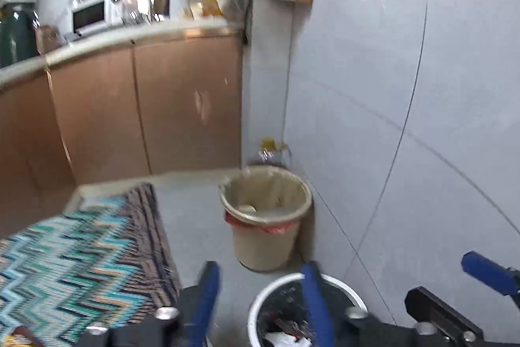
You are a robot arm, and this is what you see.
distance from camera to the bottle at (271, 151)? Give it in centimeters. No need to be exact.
84 centimeters
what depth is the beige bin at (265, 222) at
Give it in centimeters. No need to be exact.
61 centimeters
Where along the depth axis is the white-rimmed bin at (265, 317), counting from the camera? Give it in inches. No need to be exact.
19 inches
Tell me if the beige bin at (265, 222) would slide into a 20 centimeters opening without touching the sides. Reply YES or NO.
NO
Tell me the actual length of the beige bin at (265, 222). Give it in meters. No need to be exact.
0.34 meters
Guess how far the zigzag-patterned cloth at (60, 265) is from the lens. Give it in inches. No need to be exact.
9 inches
